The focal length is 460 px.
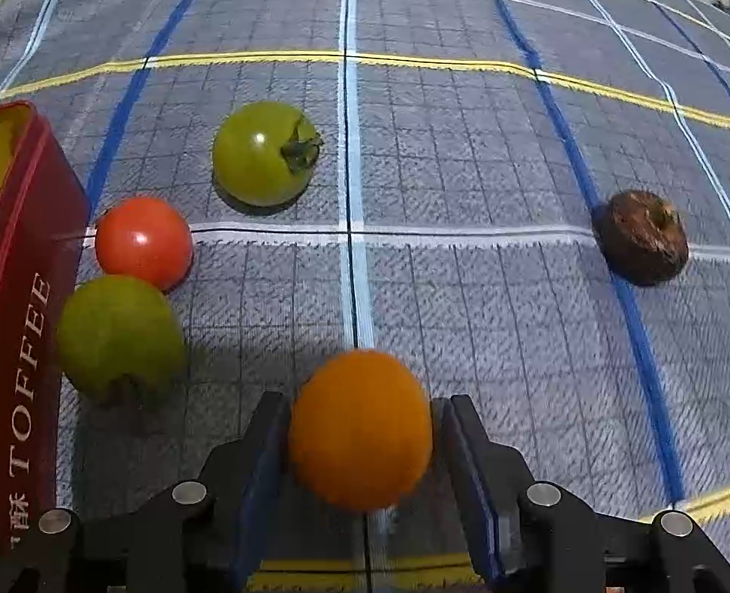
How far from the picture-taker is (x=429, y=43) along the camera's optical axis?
22.1 centimetres

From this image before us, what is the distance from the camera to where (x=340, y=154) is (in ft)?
0.572

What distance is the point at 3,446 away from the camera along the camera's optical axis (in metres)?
0.084

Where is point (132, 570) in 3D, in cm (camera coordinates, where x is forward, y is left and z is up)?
(5.5, 3.5, -4.2)

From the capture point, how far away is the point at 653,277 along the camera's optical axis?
15.1cm

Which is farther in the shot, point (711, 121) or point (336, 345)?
point (711, 121)

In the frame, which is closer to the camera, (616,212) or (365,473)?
(365,473)

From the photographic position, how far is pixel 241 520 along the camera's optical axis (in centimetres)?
7.0

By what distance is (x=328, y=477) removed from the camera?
0.096 meters

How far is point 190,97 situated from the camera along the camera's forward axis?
186 mm

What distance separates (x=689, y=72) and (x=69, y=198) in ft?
1.318

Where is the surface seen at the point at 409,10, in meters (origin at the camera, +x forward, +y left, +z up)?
(0.239, -0.027, 0.172)

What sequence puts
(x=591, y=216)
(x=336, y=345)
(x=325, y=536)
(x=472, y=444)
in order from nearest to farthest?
1. (x=472, y=444)
2. (x=325, y=536)
3. (x=336, y=345)
4. (x=591, y=216)

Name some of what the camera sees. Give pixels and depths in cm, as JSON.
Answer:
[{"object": "orange fruit", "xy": [360, 429], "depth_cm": 9.6}, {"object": "green tomato", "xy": [264, 151], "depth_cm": 13.6}, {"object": "red toffee tin", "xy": [9, 318], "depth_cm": 9.5}, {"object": "green fruit", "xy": [120, 337], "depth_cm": 10.2}, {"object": "dark brown fruit", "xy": [641, 236], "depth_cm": 14.6}, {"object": "red tomato", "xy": [142, 241], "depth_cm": 12.1}]

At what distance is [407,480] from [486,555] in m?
0.033

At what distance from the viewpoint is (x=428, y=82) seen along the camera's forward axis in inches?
7.98

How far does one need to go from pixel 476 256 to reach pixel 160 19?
0.229 meters

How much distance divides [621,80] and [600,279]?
16.2cm
